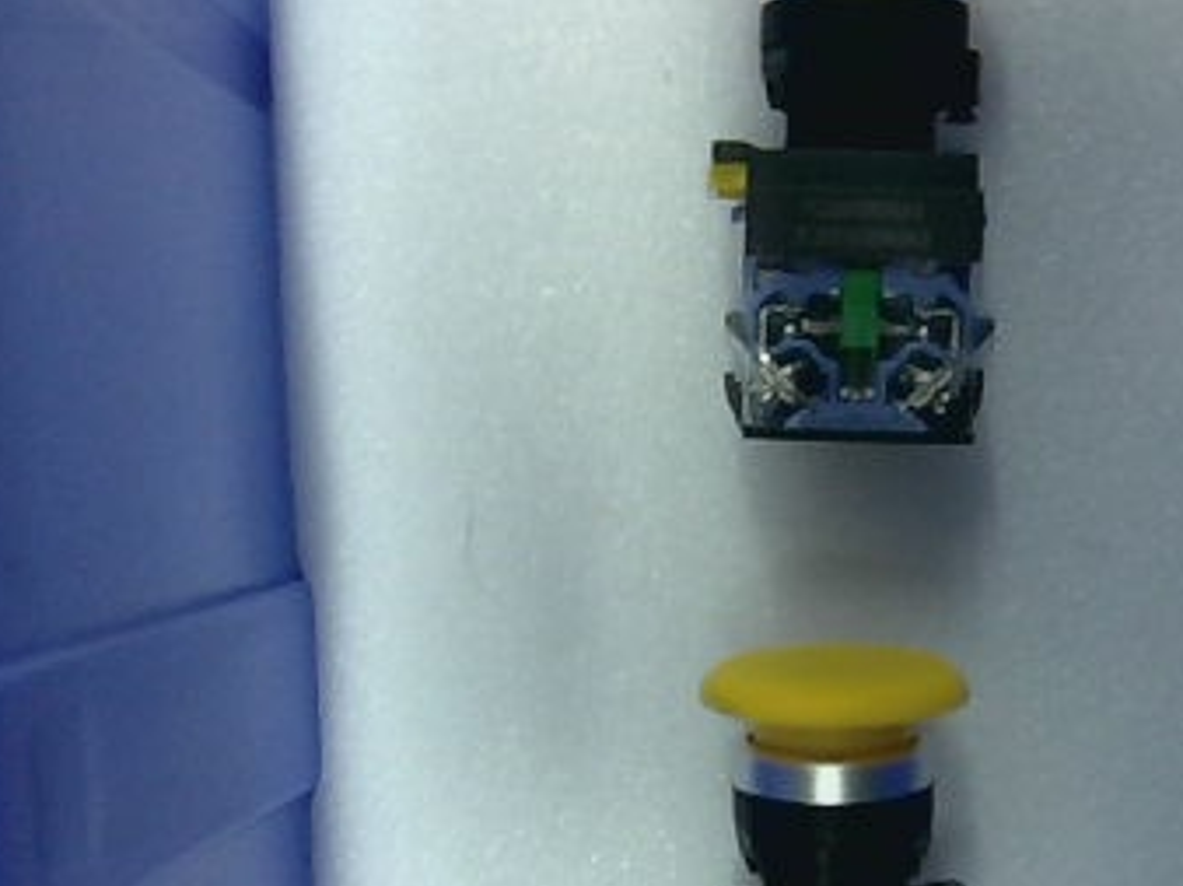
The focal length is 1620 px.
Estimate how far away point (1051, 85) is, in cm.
24.7
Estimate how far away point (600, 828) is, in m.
0.26
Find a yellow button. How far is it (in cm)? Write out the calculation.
Location: (838, 702)
Opposite edges: (705, 702), (964, 702)
Size in pixels = 964 - 705 = 259 px
True size ≈ 3.6 cm
Distance from the camera = focal length · true size / size in pixels = 1620 · 3.6 / 259 = 22.5 cm
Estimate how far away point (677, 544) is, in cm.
25.5
